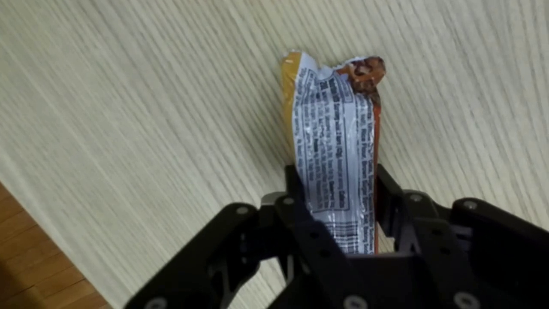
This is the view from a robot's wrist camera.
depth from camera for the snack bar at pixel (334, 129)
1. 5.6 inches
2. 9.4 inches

1. 5.6 inches

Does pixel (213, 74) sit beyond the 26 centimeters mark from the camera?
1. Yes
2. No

2. No

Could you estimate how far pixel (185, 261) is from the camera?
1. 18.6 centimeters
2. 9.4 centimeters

2. 9.4 centimeters

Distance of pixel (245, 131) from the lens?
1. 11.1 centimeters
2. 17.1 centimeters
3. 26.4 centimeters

2. 17.1 centimeters

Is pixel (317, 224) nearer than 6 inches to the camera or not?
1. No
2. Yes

2. Yes

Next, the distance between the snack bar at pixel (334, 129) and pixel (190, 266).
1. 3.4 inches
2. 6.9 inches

1. 3.4 inches

